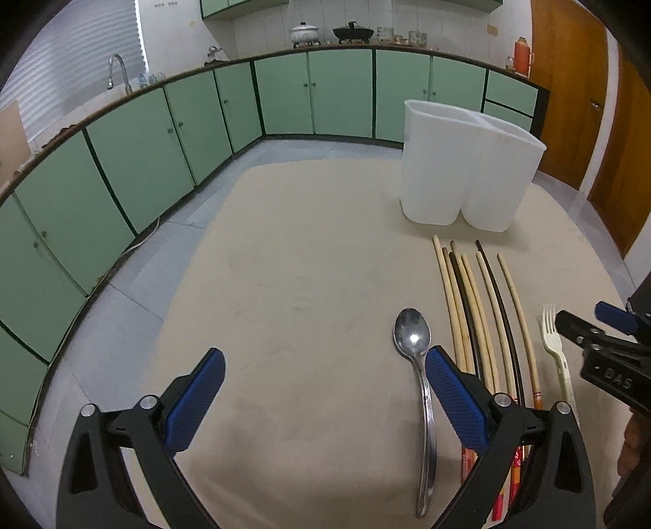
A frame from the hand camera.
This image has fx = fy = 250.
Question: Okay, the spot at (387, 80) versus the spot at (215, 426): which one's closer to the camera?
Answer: The spot at (215, 426)

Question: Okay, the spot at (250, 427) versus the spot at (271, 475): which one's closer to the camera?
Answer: The spot at (271, 475)

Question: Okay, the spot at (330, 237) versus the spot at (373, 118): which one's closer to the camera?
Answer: The spot at (330, 237)

